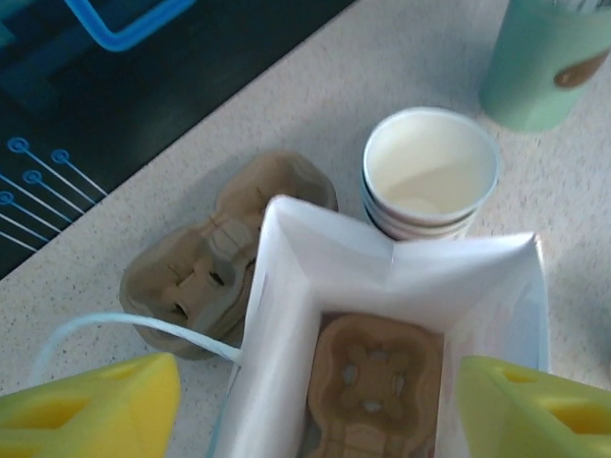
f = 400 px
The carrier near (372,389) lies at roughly 14.4 inches from the camera.
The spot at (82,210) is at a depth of 20.2 inches.
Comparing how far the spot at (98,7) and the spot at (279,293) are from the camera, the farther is the spot at (98,7).
